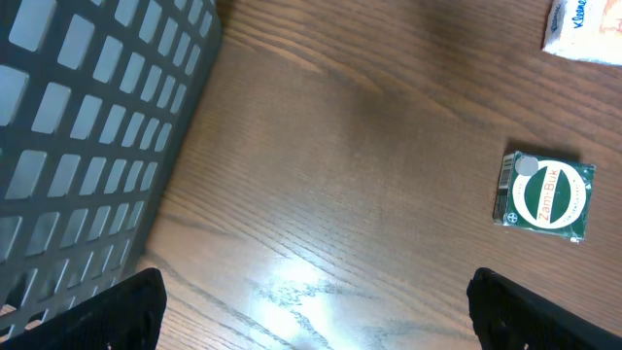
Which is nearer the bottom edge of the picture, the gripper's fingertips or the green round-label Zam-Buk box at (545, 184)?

the gripper's fingertips

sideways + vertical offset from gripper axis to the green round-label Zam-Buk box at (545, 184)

right 19.2 cm / down 4.7 cm

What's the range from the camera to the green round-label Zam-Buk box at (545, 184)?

~25.7 cm

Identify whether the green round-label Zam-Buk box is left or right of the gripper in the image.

right

